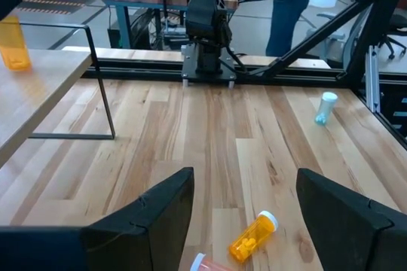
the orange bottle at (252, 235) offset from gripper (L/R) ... 1.9 centimetres to the right
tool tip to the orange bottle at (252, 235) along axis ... 13.2 centimetres
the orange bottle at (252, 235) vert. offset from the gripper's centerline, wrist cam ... 14.9 centimetres down
